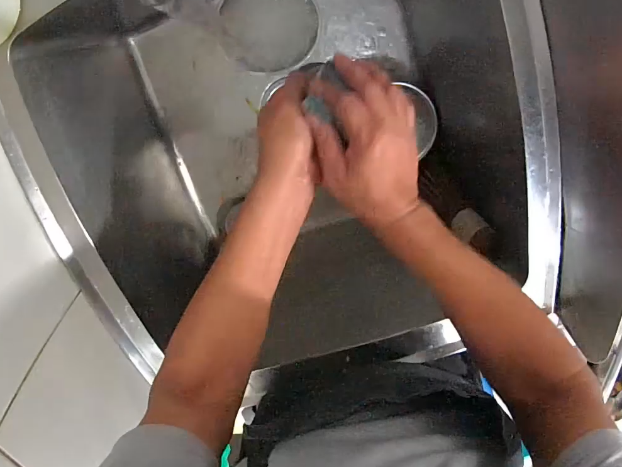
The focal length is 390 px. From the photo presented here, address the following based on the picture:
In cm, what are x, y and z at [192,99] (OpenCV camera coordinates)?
(-21.8, -24.7, 66.0)

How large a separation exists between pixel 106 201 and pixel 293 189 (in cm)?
27.1

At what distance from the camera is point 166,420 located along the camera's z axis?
0.301 m

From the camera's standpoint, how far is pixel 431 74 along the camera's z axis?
2.023 feet

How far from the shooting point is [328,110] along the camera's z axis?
0.352m

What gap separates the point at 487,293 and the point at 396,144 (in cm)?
16.2

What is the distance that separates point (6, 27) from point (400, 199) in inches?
17.85

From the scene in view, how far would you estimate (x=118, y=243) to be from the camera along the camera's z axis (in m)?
0.470

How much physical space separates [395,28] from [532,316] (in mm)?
546

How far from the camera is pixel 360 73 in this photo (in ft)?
1.158

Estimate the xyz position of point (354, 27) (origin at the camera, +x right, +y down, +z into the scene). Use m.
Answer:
(0.080, -0.368, 0.618)

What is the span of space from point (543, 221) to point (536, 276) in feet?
0.299

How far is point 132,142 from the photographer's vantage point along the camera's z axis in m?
0.557

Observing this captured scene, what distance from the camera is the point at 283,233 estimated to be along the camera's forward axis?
37.4 centimetres

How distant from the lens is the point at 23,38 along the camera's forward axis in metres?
0.297

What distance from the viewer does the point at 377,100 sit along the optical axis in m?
0.346

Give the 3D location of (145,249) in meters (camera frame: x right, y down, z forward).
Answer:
(-0.247, 0.024, 0.540)
